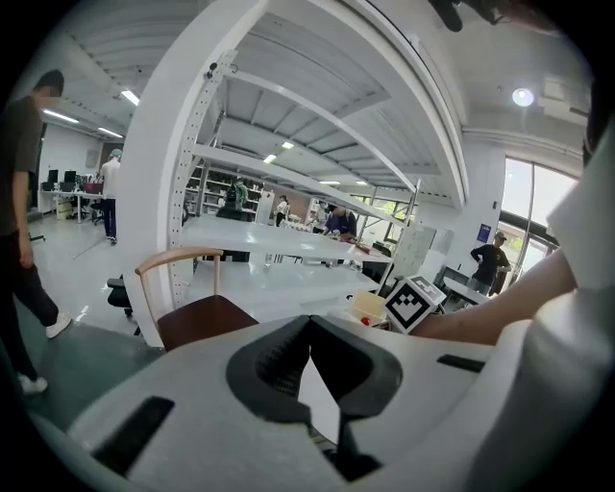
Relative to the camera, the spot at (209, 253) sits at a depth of 0.618m.
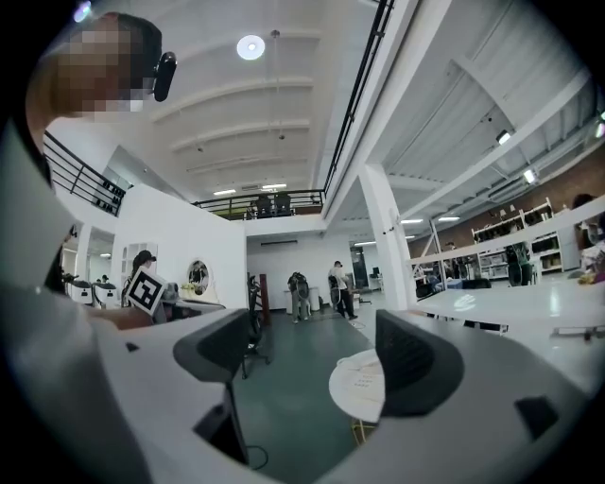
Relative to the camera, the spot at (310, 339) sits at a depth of 2.255m.
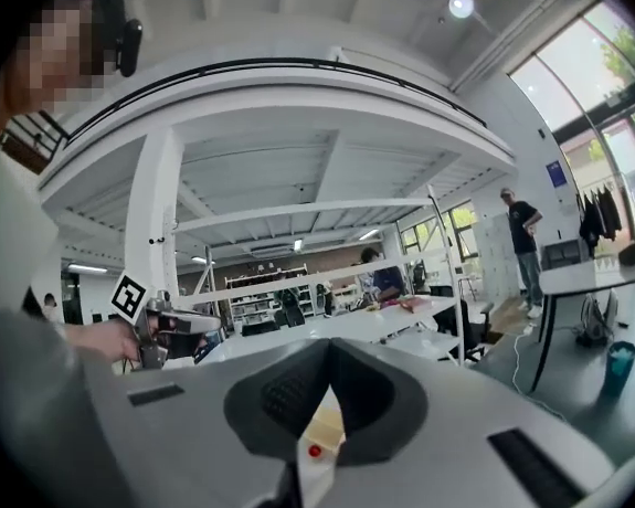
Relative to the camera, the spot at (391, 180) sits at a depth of 2.852m.
